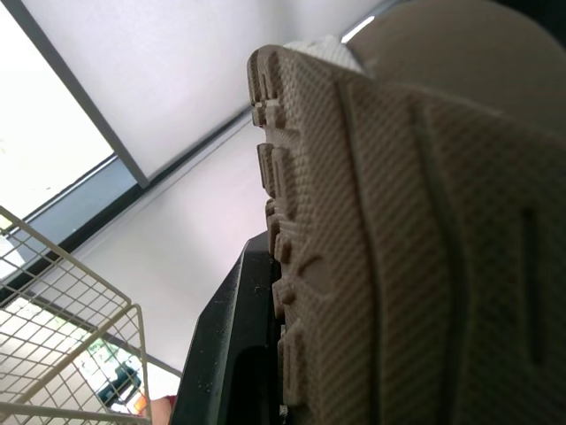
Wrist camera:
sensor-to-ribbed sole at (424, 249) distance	5.9 cm
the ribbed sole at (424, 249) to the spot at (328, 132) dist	2.7 cm
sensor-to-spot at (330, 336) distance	6.5 cm
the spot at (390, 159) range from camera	6.0 cm
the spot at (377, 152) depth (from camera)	6.1 cm
